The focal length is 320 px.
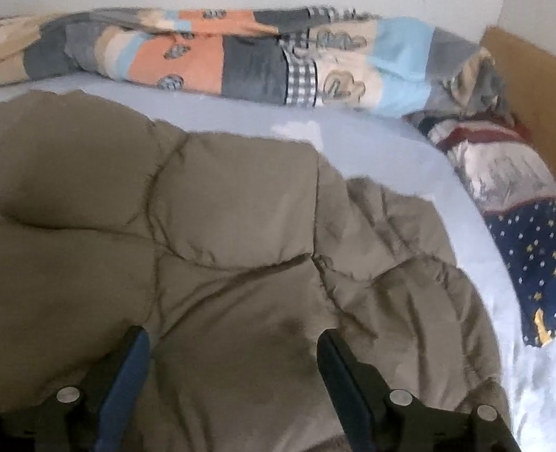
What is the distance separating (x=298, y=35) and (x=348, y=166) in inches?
13.96

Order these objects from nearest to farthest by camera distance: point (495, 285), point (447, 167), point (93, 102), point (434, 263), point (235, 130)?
point (93, 102)
point (434, 263)
point (495, 285)
point (235, 130)
point (447, 167)

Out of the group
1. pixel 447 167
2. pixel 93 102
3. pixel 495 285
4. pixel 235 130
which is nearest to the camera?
pixel 93 102

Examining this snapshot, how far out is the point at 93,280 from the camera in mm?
113

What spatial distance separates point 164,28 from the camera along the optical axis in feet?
1.691

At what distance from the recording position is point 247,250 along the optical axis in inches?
5.85

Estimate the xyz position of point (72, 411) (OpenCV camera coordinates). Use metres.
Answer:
(-0.049, 0.046, 0.056)

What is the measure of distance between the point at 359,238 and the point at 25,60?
2.318 ft

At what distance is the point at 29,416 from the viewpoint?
5.2cm

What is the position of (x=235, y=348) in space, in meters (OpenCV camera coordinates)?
(-0.015, 0.046, 0.113)

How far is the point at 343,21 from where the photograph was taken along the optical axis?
0.595 m

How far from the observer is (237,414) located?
0.096 m

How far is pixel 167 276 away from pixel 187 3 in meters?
1.018

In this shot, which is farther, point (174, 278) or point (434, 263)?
point (434, 263)

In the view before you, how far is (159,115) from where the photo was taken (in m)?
0.452

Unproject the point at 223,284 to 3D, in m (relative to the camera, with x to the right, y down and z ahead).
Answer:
(-0.024, 0.025, 0.135)

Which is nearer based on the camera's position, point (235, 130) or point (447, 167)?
point (235, 130)

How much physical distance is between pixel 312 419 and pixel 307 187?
0.122 m

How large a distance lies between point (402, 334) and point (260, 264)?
7.9cm

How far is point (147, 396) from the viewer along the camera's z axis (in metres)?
0.096

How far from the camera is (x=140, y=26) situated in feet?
1.632

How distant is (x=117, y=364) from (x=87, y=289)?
0.045 metres

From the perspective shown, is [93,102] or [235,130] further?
[235,130]
